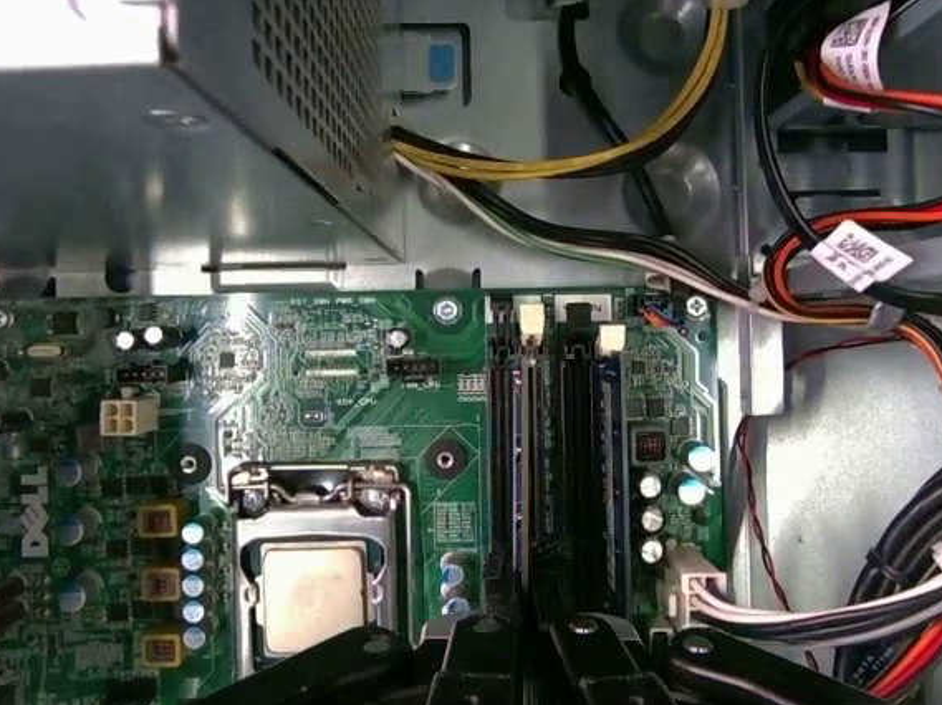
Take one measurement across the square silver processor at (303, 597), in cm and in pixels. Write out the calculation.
True size ≈ 3.1 cm
Edge pixels: (260, 601), (368, 593)
Size in pixels = √((368 − 260)² + (601 − 593)²) = 108 px
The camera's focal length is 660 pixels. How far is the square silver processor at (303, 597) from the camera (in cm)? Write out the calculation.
Distance = focal length × true size ÷ size in pixels = 660 × 3.1 ÷ 108 = 18.9 cm
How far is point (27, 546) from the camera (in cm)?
19.1
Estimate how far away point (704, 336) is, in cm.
19.1
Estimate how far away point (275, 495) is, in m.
0.187
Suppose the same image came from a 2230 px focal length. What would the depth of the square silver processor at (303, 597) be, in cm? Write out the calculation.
Distance = focal length × true size ÷ size in pixels = 2230 × 3.1 ÷ 108 = 64.0 cm
